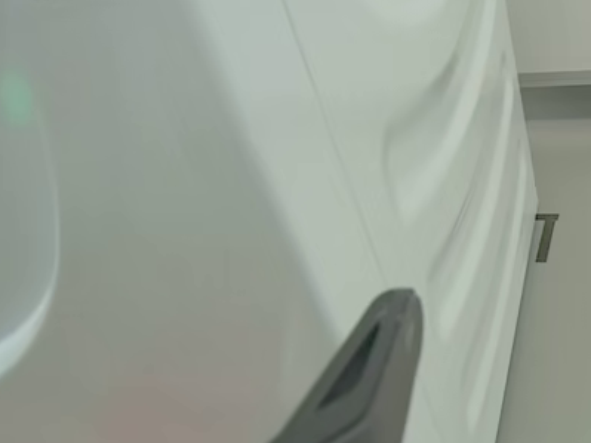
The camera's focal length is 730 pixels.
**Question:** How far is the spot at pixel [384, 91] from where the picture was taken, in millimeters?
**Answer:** 375 mm

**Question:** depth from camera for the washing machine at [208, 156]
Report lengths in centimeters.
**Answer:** 27.0 cm

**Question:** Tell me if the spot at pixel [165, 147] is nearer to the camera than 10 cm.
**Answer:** Nope

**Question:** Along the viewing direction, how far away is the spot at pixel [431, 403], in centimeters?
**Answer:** 40.4 cm

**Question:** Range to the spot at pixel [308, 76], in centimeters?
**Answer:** 30.1 cm

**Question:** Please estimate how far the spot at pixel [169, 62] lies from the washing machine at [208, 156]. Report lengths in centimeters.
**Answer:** 3.3 cm

